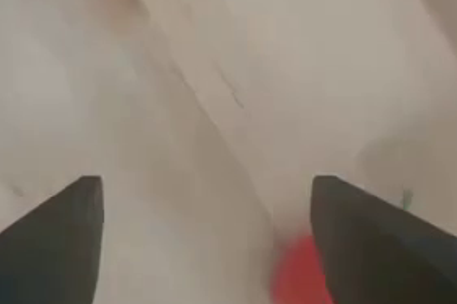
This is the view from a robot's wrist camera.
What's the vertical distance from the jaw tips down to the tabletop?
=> 4.8 inches
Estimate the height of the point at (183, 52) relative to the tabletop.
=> 0.0 inches
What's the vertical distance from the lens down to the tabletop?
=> 9.1 inches
